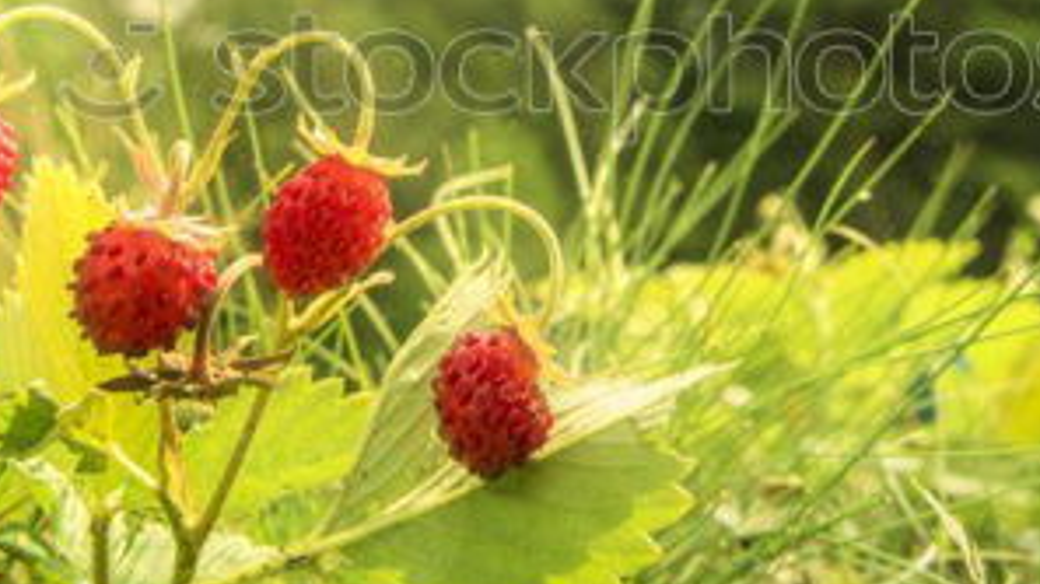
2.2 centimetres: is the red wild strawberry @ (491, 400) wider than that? no
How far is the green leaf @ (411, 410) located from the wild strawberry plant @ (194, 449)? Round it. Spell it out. three centimetres
